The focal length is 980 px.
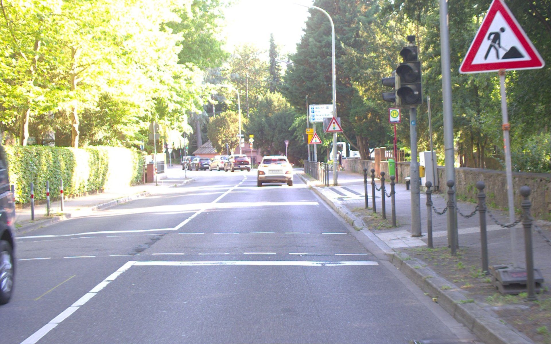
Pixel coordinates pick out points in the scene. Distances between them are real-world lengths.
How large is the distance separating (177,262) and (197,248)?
6.44ft

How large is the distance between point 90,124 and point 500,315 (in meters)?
46.2

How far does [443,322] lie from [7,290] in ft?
15.3

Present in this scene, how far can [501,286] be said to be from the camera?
33.0ft

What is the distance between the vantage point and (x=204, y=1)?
66047mm

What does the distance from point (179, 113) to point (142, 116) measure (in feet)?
59.1

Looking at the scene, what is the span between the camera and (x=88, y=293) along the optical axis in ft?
36.6

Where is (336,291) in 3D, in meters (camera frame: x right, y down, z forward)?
(0.72, 1.41, 11.34)

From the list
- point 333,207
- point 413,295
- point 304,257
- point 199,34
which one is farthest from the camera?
point 199,34

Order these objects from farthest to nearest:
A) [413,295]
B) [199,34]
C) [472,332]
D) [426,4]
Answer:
[199,34] → [426,4] → [413,295] → [472,332]

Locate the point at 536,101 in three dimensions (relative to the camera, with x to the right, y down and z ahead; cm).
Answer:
(684, -174, 2560)

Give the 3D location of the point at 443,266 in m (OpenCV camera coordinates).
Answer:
(2.18, 1.25, 12.63)

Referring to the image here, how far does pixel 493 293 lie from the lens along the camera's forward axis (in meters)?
10.1

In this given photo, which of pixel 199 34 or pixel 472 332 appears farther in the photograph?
pixel 199 34

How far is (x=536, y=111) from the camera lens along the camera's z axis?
88.0ft

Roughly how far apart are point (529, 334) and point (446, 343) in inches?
29.1

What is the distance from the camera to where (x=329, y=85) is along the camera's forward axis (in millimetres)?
72337

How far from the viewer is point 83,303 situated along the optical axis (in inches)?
409

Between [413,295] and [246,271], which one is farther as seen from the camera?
[246,271]

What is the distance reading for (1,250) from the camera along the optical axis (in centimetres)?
999

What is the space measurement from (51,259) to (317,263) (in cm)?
421

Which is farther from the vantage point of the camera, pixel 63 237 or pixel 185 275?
pixel 63 237

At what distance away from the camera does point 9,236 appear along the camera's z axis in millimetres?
10371
